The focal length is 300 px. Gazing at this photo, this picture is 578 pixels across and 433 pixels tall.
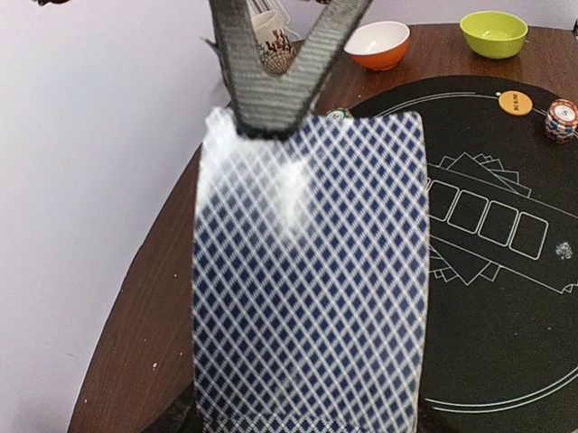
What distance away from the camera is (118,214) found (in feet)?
1.557

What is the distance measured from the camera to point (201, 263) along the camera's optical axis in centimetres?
7.2

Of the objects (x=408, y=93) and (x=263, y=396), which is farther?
(x=408, y=93)

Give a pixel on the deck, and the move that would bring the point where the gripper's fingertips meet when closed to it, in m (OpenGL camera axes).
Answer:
(312, 271), offset (0.002, 0.042, 0.024)

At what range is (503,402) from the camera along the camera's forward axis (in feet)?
0.610

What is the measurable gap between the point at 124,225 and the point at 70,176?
13.5cm

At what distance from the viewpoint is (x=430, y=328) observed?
249 millimetres

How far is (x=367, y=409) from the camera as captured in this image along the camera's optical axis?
0.061 metres

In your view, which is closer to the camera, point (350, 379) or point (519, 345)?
point (350, 379)

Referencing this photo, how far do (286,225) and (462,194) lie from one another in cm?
29.0

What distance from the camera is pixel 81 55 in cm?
36.0

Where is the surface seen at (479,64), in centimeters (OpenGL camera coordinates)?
(28.7, 25.5, -37.6)

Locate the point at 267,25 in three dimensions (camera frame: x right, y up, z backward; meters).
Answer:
(-0.052, 0.345, -0.445)

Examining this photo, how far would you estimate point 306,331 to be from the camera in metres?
0.068

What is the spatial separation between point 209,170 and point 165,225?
0.477 meters

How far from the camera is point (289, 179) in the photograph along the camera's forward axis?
0.073m

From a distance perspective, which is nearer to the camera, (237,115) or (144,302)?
(237,115)

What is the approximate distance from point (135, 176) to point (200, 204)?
1.661 ft
